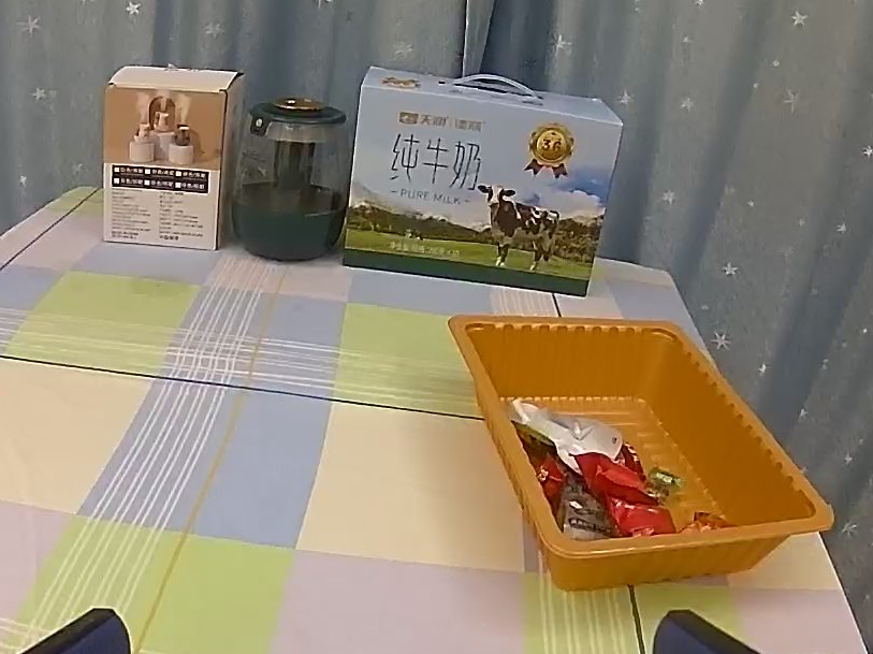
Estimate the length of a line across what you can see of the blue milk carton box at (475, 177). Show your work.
True span: about 27.3 cm
Opposite edges: (353, 161), (606, 195)
Apparent span = sqrt((606 - 353)^2 + (195 - 161)^2) = 255 px
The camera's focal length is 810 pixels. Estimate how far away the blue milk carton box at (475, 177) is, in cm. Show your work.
Depth = focal length * true span / apparent span = 810 * 27.3 / 255 = 86.7 cm
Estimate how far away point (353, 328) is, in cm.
76.0
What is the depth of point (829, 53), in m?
0.870
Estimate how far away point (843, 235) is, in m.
1.056
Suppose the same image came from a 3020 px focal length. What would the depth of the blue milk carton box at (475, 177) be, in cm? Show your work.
Depth = focal length * true span / apparent span = 3020 * 27.3 / 255 = 323.3 cm
